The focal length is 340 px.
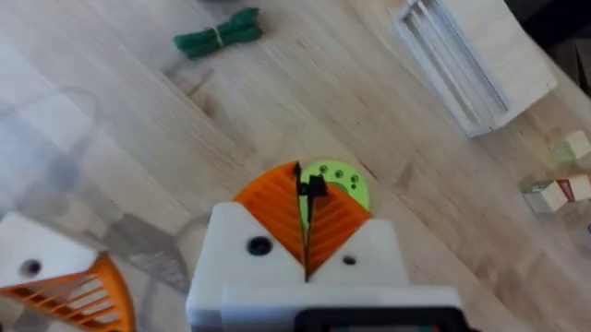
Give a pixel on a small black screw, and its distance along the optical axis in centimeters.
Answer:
(307,187), 18.7 centimeters

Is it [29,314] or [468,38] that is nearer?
[29,314]

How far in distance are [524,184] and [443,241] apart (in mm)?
142

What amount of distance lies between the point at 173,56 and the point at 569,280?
0.57 m

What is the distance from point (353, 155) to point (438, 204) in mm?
125

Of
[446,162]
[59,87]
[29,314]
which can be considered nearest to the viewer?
[29,314]

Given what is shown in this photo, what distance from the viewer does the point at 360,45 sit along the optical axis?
43.3 centimetres

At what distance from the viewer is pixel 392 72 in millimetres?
436

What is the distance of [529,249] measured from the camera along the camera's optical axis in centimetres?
43.7

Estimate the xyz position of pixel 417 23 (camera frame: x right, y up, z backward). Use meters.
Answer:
(0.151, 0.176, -0.432)

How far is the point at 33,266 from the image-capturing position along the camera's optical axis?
18.6 cm

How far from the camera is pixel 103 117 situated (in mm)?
366

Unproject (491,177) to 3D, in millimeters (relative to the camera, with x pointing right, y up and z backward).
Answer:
(252, -22, -442)

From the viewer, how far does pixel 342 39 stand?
0.43 metres

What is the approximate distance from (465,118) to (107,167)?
430 millimetres

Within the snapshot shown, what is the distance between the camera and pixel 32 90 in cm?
35.7

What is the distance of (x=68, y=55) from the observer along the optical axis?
368 millimetres

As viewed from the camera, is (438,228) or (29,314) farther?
(438,228)
